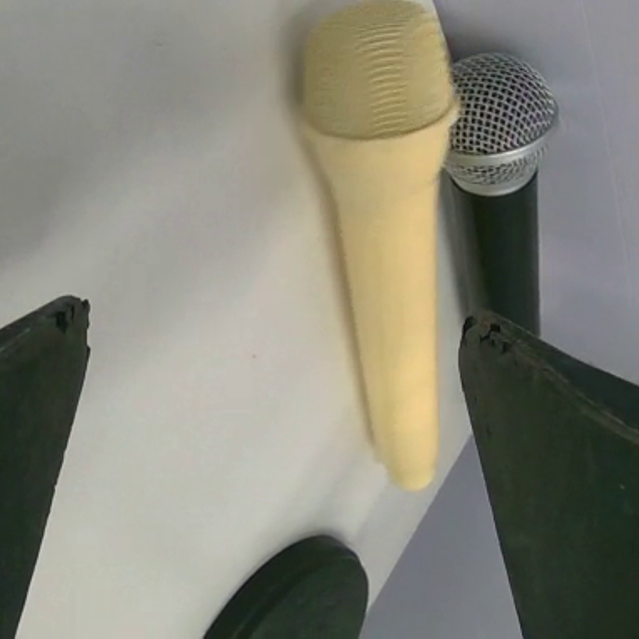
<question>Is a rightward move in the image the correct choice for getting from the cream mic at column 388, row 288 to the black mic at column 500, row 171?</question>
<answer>yes</answer>
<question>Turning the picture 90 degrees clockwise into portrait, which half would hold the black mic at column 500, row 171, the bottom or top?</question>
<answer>bottom</answer>
